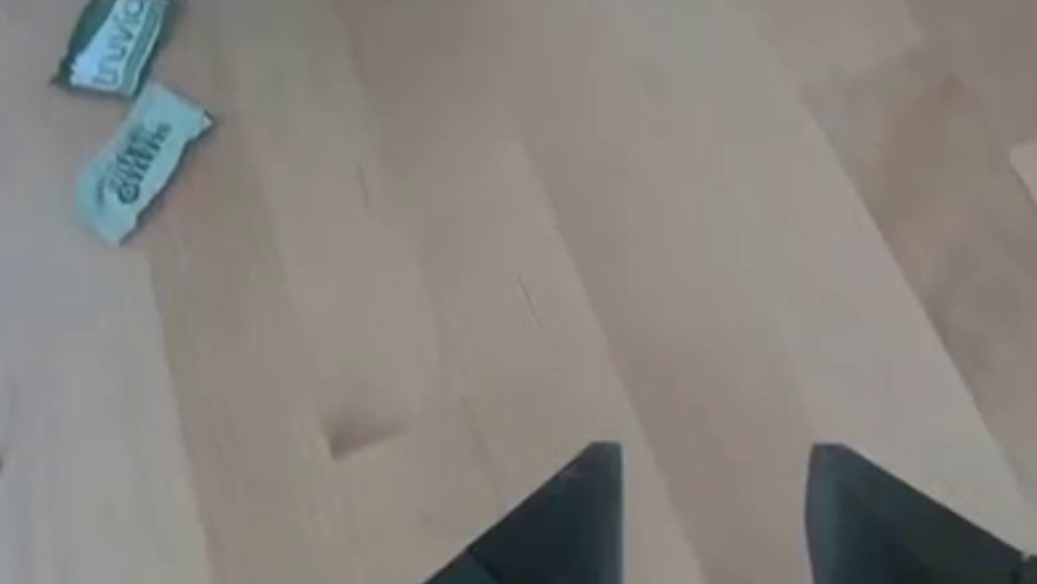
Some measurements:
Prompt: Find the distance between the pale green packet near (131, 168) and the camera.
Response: Around 319 mm.

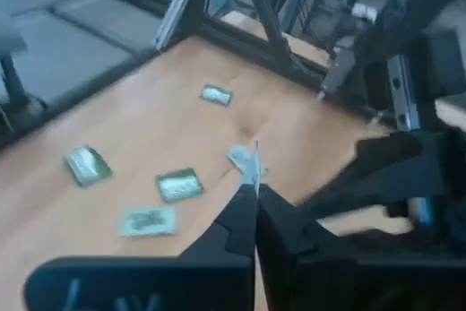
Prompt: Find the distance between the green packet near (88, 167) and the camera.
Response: Around 345 mm.

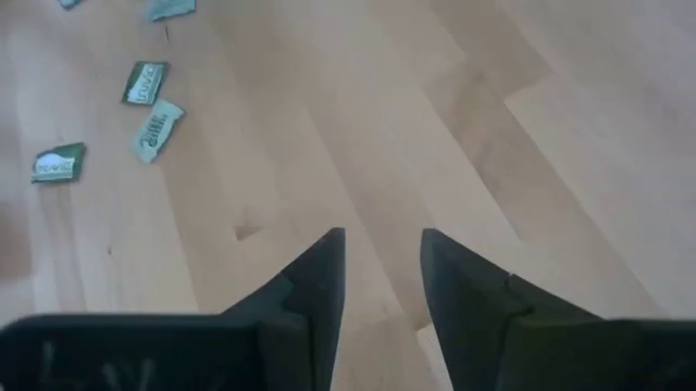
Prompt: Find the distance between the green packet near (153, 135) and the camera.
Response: Around 329 mm.

